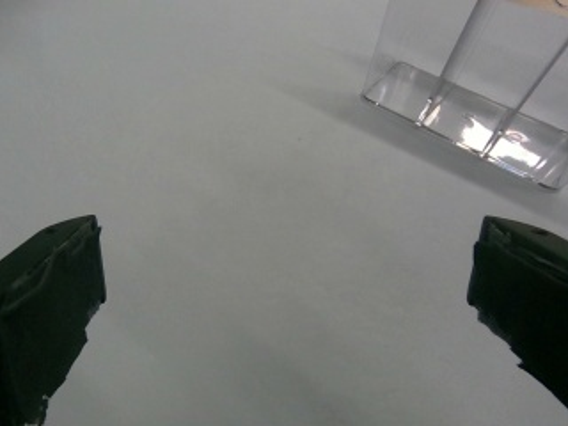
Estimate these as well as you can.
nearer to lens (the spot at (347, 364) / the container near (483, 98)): The spot at (347, 364).
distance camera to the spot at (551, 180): 23 centimetres.
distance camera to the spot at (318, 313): 17 centimetres.
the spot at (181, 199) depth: 20 centimetres.
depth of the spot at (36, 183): 20 centimetres.
